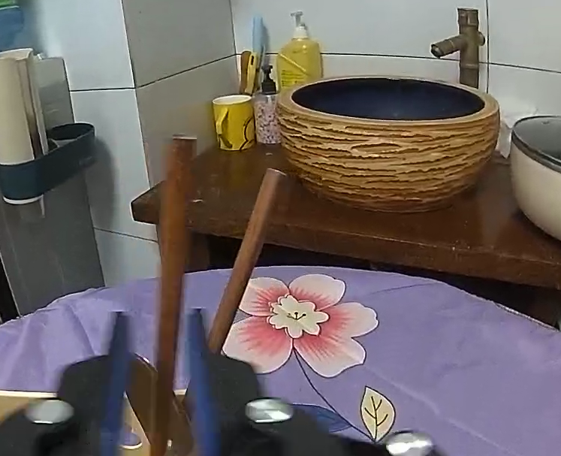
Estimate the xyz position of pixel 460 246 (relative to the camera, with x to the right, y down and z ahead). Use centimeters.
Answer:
(24.6, 2.7, 58.9)

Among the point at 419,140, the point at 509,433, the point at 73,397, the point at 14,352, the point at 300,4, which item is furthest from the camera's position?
the point at 300,4

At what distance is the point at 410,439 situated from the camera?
0.077 metres

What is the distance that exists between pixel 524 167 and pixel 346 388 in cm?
40.6

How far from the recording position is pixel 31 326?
0.431 m

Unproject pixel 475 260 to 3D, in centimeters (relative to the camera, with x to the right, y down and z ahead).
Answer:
(26.4, 4.4, 57.8)

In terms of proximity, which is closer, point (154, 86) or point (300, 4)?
point (154, 86)

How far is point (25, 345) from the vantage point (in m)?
0.406

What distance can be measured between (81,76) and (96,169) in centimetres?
18.7

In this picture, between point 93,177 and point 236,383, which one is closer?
point 236,383

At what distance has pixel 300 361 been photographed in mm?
409

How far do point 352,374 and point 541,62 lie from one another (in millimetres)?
811

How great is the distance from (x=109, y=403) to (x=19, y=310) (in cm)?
80.9

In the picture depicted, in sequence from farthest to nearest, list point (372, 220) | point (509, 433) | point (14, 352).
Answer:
1. point (372, 220)
2. point (14, 352)
3. point (509, 433)

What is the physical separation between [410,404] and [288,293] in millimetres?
191

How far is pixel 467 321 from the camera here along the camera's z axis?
446mm

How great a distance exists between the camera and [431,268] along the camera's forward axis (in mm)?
602

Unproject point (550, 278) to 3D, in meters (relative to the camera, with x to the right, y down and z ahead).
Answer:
(0.371, 0.069, 0.542)

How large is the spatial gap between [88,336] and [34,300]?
446 millimetres

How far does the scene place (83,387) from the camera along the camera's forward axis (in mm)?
84

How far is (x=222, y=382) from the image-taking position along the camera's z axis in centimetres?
9.1

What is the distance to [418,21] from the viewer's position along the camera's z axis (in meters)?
0.885

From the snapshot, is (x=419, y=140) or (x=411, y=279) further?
(x=419, y=140)
